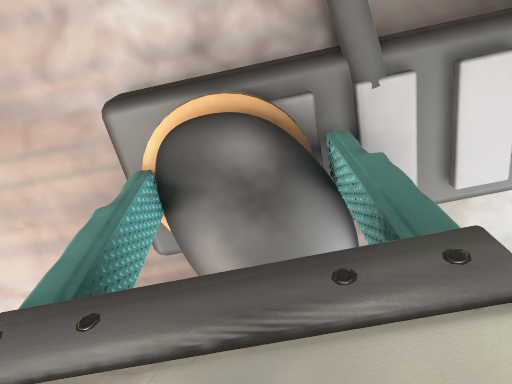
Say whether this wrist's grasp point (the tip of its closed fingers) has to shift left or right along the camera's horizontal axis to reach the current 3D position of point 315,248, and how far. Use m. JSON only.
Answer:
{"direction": "right", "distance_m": 0.036}

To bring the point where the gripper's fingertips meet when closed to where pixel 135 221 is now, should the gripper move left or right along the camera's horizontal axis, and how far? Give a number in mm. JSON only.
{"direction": "left", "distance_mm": 43}

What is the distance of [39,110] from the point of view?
0.212 m

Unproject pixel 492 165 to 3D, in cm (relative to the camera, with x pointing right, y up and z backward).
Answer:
(12.7, 1.4, -19.6)

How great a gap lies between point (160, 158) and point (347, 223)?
0.095m

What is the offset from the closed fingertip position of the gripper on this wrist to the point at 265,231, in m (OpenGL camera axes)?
(0.011, -0.028, 0.015)

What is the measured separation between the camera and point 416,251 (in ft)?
0.230

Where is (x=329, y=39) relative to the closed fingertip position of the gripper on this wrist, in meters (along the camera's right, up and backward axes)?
(0.047, 0.075, -0.015)

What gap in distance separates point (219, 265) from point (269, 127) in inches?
2.90

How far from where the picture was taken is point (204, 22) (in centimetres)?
19.5

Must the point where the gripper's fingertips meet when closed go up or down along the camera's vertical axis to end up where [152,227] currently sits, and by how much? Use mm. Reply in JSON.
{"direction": "down", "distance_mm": 26}

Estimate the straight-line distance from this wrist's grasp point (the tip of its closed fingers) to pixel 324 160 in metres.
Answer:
0.047

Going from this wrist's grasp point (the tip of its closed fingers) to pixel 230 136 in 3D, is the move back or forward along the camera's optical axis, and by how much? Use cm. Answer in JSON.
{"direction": "back", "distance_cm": 2.7}

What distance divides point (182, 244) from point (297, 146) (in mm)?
78

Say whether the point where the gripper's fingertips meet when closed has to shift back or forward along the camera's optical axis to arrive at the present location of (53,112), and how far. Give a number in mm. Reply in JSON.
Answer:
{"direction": "forward", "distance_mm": 28}

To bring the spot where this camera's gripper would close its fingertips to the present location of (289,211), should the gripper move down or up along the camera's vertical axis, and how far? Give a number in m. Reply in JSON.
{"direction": "down", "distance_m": 0.019}

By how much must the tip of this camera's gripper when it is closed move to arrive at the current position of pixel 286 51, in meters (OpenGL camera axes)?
(0.024, 0.069, -0.017)

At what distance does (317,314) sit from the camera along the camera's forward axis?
0.061 m

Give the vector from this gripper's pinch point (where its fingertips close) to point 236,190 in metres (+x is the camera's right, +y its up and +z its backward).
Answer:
(-0.002, -0.009, 0.021)

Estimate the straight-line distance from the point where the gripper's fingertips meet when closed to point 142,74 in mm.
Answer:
83
